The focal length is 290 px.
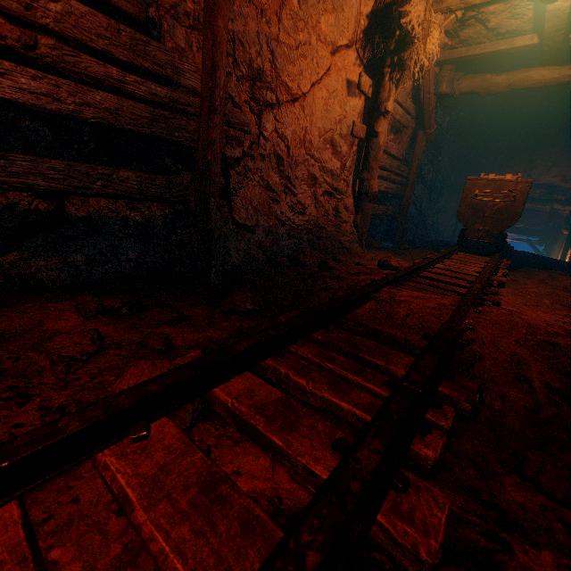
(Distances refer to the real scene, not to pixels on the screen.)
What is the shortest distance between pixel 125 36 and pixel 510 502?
357cm

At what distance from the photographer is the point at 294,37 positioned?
3.77 meters

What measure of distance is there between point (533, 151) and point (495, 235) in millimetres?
8324

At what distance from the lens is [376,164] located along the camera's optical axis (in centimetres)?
529

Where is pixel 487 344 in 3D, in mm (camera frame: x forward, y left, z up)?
(1906, -1349, -396)

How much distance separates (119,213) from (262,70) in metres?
2.48

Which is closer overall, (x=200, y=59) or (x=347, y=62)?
(x=200, y=59)

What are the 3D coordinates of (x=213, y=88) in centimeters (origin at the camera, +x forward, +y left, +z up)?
(254, 64, 175)

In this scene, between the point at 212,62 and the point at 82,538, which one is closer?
the point at 82,538

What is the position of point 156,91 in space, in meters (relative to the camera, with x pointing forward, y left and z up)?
(2.45, 1.11, 1.66)

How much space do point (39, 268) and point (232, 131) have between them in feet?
8.09

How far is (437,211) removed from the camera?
1322 cm

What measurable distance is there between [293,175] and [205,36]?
7.86ft

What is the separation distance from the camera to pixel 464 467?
1.18 m

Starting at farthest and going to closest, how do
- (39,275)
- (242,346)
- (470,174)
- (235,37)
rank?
(470,174), (235,37), (39,275), (242,346)

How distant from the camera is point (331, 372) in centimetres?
146

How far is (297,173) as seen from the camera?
4.78 m

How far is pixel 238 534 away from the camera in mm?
704

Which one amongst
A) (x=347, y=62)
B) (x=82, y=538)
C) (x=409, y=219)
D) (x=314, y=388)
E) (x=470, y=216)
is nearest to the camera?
(x=82, y=538)

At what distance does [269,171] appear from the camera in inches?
165

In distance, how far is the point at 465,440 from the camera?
1.33 m

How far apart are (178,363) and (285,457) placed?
615 mm

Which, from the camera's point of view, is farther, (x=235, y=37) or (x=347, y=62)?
(x=347, y=62)
